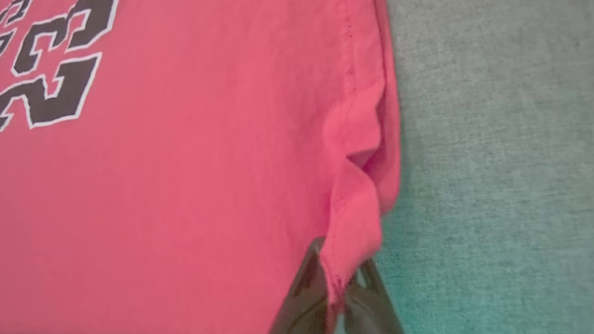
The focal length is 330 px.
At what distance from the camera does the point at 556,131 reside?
0.373 feet

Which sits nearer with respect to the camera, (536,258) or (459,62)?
(536,258)

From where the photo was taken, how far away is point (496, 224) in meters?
0.111

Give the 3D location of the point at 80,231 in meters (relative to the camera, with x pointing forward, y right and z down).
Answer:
(0.160, -0.100, 0.030)

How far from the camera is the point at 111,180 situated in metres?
0.164

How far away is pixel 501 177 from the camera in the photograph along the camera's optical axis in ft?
0.378

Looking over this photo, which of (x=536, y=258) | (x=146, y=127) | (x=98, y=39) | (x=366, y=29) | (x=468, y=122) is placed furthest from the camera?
(x=98, y=39)

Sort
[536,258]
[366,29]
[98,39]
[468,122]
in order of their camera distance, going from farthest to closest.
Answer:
[98,39] → [366,29] → [468,122] → [536,258]

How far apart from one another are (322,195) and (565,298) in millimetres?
91

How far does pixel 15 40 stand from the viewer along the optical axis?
237mm

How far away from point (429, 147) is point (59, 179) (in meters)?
0.174

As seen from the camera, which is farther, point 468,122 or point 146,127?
point 146,127

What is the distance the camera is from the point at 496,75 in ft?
0.419

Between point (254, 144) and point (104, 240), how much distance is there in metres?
0.082

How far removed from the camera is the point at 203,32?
0.177 metres

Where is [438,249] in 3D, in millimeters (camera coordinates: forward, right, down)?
(115, 52, 30)

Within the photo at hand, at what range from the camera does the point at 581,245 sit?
100mm

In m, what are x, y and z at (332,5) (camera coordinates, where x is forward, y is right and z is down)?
(0.157, 0.016, -0.070)

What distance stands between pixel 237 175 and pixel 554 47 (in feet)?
0.440

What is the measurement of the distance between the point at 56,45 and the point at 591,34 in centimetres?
26.8

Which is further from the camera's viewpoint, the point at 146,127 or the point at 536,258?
the point at 146,127

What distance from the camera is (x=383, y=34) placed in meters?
0.148

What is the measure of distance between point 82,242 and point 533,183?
0.191 meters
